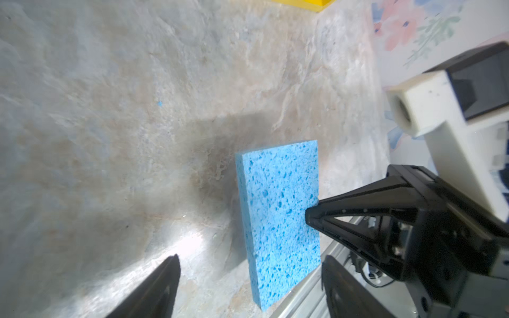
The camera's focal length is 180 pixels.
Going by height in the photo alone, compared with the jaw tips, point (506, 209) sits higher.
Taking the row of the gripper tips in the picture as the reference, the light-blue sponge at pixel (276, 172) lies above it.
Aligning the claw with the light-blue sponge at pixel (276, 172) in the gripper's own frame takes 0.021 m right and 0.022 m up.
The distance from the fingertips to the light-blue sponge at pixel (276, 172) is 0.062 m.
